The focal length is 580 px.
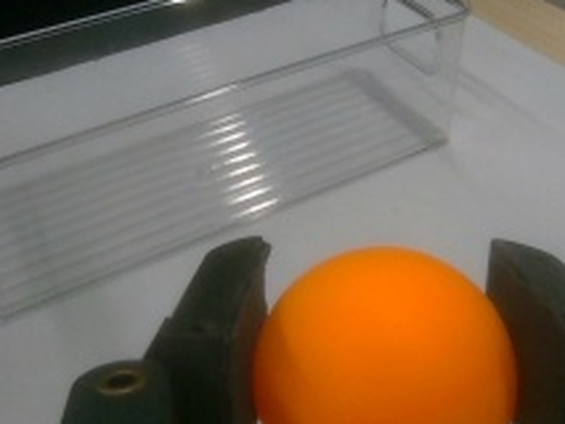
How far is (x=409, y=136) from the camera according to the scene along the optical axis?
0.29 m

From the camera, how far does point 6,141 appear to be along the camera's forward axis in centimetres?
30.0

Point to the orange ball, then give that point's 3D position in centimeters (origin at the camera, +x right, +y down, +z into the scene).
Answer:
(385,374), at (1.2, 1.9, 6.7)

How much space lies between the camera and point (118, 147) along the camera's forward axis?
0.23 m

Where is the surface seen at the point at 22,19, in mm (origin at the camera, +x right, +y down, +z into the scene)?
(-357, -264, 833)

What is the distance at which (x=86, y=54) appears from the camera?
0.29 m

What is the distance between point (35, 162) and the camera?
0.21 m

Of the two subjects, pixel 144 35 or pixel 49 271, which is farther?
pixel 144 35

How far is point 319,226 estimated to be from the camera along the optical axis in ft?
0.89

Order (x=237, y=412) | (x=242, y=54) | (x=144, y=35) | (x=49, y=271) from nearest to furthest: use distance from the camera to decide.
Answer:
(x=237, y=412)
(x=49, y=271)
(x=144, y=35)
(x=242, y=54)

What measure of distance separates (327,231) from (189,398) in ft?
0.68

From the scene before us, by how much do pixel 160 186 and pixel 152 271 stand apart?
4.0 cm

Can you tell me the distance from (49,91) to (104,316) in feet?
0.40

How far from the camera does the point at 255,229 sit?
27.4 centimetres

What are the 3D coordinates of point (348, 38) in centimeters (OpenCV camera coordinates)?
(4.1, -10.5, 35.3)

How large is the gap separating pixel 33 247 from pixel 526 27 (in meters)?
0.38

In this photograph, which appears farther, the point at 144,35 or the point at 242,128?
the point at 144,35

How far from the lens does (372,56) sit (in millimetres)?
250
